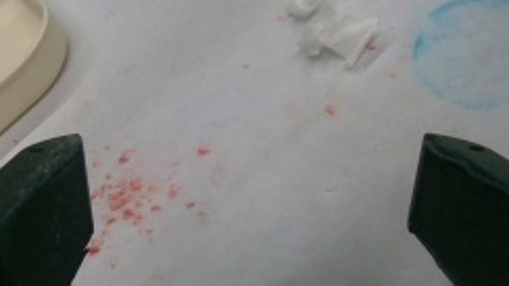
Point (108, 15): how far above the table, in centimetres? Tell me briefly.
Its height is 0.0 cm.
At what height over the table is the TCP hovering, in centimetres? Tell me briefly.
The tips are 3.5 cm up.
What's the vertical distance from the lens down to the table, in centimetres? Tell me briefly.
It's 12.2 cm up.
